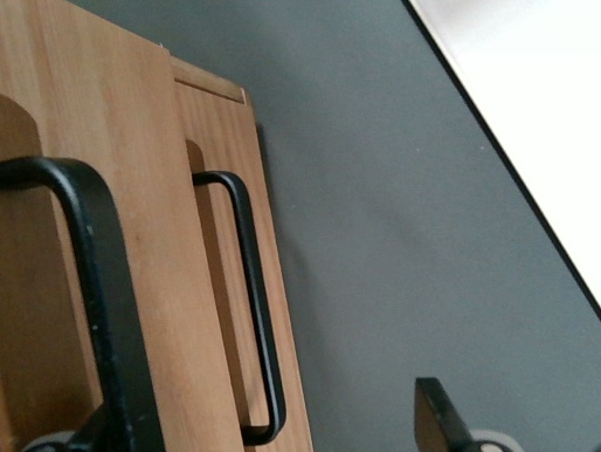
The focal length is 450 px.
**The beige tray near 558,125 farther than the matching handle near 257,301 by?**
0.052 m

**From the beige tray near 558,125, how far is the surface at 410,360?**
0.213 m

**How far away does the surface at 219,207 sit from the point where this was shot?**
0.298 m

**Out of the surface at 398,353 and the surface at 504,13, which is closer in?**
the surface at 504,13

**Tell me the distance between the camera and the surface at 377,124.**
0.363 m

